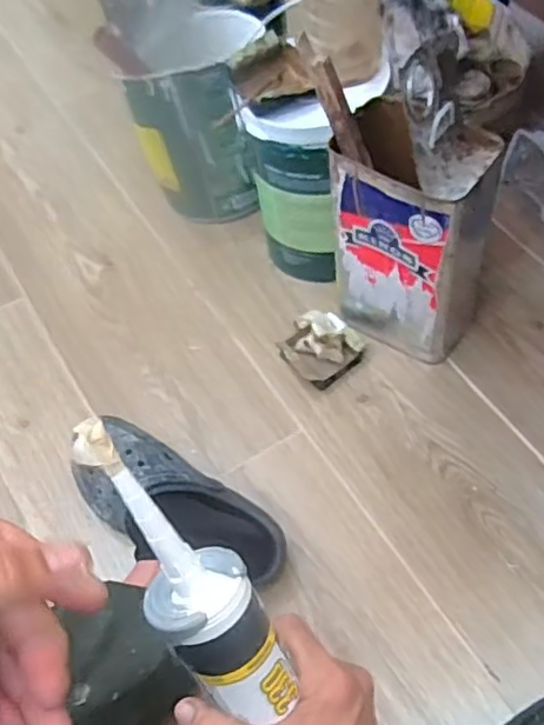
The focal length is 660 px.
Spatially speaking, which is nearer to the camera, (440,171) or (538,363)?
(440,171)

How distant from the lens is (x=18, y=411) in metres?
0.837

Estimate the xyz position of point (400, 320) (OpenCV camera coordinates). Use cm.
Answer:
(15.3, -4.3, 78.7)

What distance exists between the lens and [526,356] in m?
0.791

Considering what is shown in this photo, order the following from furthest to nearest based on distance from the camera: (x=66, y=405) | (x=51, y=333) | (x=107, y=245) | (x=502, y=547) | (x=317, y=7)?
(x=107, y=245), (x=51, y=333), (x=66, y=405), (x=317, y=7), (x=502, y=547)

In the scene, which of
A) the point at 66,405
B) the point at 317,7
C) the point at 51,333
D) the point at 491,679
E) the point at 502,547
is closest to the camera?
the point at 491,679

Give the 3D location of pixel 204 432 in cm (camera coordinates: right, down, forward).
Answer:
(-7.9, 8.9, 79.8)

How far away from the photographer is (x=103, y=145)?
118.3 centimetres

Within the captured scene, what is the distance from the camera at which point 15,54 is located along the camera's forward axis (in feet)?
4.508

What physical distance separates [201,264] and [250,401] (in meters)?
0.261

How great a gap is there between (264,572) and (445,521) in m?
0.204

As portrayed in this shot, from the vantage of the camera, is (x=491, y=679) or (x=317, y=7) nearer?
(x=491, y=679)

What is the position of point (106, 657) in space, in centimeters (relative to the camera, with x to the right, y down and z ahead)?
(-12.7, 22.7, 48.7)

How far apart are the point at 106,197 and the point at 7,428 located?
0.419 meters

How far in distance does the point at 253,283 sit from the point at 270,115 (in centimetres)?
22.2

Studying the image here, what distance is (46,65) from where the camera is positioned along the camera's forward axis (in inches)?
53.02

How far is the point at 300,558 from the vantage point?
685mm

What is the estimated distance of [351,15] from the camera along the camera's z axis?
2.513ft

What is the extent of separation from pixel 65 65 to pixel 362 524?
1.051m

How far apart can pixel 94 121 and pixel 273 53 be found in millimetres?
524

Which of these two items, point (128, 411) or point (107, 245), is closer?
point (128, 411)

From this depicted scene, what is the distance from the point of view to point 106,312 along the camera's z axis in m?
0.945

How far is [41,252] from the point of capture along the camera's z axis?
102.1 cm
